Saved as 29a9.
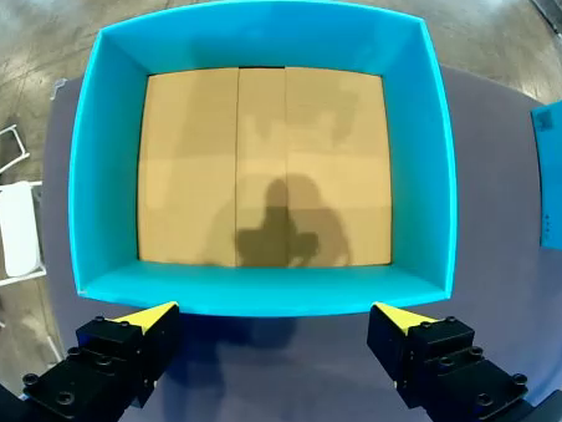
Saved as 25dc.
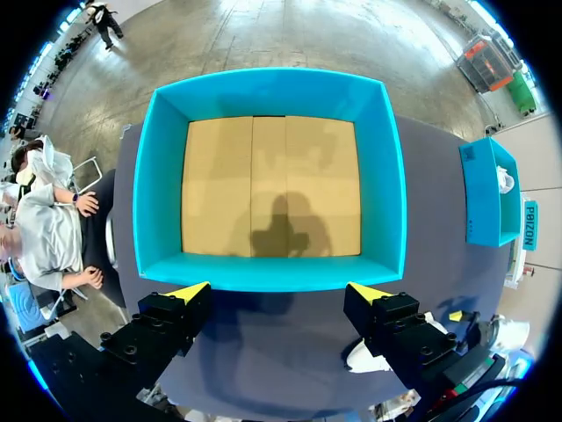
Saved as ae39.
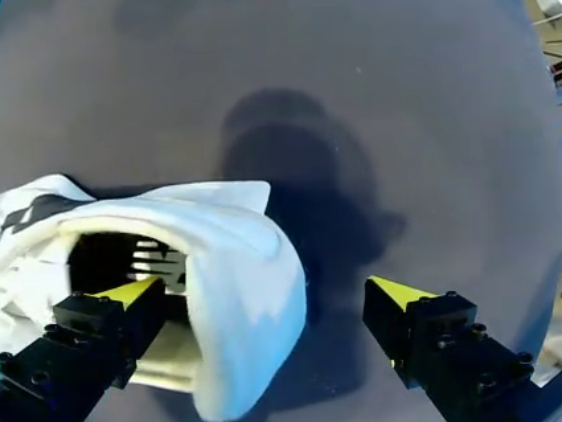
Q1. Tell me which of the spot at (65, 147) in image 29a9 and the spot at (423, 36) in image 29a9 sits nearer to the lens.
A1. Of the spot at (65, 147) in image 29a9 and the spot at (423, 36) in image 29a9, nearest the camera position is the spot at (423, 36) in image 29a9.

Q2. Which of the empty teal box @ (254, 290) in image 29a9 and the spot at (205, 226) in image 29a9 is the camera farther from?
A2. Of the empty teal box @ (254, 290) in image 29a9 and the spot at (205, 226) in image 29a9, the one with the larger depth is the spot at (205, 226) in image 29a9.

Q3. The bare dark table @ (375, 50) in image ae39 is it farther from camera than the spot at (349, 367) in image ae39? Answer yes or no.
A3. No.

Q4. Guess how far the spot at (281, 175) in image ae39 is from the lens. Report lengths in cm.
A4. The depth of the spot at (281, 175) in image ae39 is 17 centimeters.

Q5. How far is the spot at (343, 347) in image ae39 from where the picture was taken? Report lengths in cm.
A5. The spot at (343, 347) in image ae39 has a depth from the camera of 18 centimeters.

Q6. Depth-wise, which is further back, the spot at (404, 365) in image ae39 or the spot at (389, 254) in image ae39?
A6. Out of the spot at (404, 365) in image ae39 and the spot at (389, 254) in image ae39, the one further from the camera is the spot at (389, 254) in image ae39.

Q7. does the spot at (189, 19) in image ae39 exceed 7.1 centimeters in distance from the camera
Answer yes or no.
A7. Yes.

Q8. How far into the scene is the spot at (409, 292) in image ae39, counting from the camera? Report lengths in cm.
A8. The depth of the spot at (409, 292) in image ae39 is 9 centimeters.

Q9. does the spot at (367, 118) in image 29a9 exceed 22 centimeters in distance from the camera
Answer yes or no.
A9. Yes.

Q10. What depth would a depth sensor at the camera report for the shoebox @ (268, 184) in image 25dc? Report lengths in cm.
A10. The photo places the shoebox @ (268, 184) in image 25dc at a depth of 34 centimeters.

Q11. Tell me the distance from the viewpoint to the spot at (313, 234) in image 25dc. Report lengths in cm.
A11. The spot at (313, 234) in image 25dc appears at a camera distance of 34 centimeters.

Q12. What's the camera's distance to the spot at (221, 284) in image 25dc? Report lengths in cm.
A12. In camera coordinates, the spot at (221, 284) in image 25dc has a depth of 20 centimeters.

